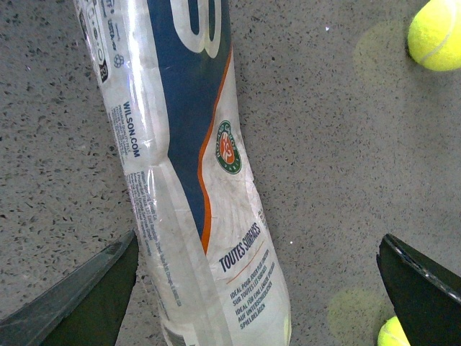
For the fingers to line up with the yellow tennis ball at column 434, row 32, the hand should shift 17 centimeters to the right.
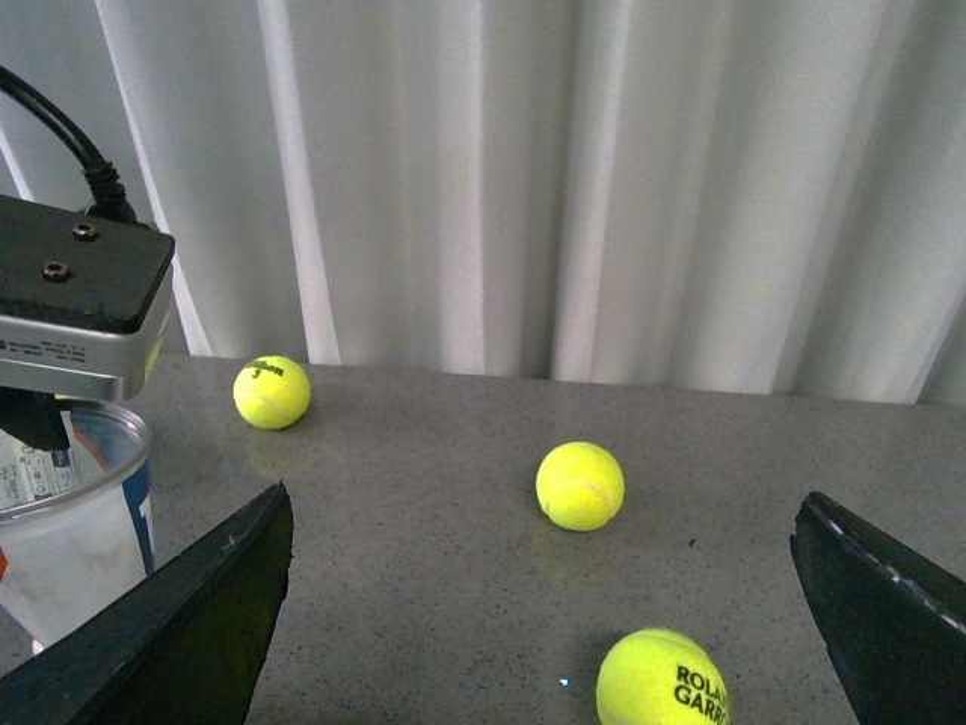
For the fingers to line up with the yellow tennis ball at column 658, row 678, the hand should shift 8 centimeters to the right.
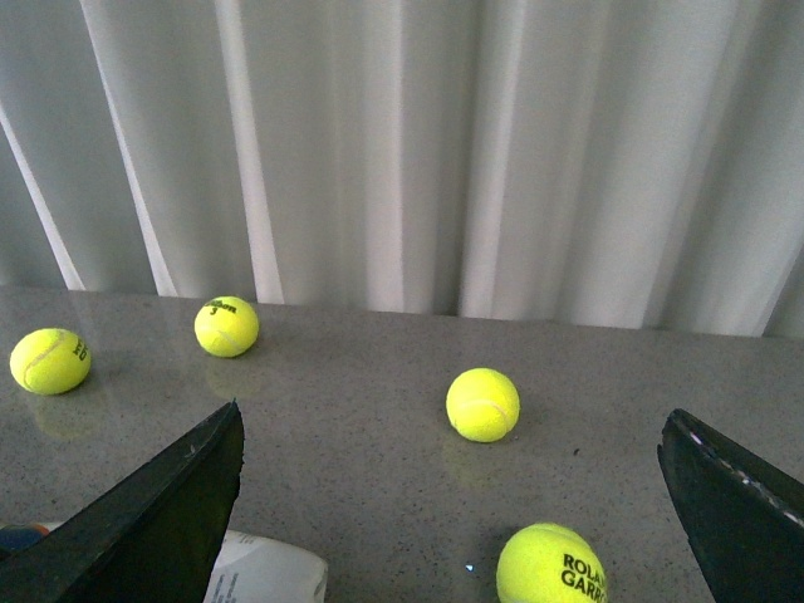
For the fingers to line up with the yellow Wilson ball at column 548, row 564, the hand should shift 8 centimeters to the right.
